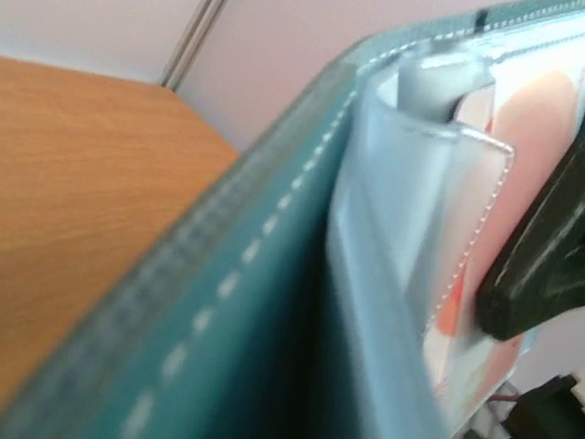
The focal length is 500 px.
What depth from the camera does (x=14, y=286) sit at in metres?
0.35

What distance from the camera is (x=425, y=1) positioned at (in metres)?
0.74

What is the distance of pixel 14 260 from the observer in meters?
0.37

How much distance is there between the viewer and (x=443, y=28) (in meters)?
0.07

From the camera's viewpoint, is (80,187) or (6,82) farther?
(6,82)

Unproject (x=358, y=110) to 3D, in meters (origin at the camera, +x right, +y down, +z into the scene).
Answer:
(0.009, -0.015, 0.067)

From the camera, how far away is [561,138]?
0.340 feet

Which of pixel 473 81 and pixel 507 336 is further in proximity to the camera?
pixel 507 336

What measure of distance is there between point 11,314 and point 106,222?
160mm

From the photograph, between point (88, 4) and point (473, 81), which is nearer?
point (473, 81)

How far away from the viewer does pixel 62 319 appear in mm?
353

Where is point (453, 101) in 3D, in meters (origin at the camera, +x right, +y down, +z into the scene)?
(0.023, -0.017, 0.073)

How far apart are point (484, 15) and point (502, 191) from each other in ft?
0.10

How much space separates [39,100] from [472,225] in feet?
2.04

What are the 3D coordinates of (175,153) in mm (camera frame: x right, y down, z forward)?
(-165, -93, 699)

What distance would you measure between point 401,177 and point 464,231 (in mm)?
19

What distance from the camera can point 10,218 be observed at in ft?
1.32

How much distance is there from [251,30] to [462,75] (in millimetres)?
851

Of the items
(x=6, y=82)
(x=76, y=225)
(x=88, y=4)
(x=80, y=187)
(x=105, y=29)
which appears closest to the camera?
(x=76, y=225)

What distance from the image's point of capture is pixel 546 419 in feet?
1.37

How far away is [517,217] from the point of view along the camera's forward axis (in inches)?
3.92

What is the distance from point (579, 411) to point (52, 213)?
489 millimetres

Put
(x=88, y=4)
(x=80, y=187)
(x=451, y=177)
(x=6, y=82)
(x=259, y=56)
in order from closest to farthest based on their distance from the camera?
1. (x=451, y=177)
2. (x=80, y=187)
3. (x=6, y=82)
4. (x=88, y=4)
5. (x=259, y=56)
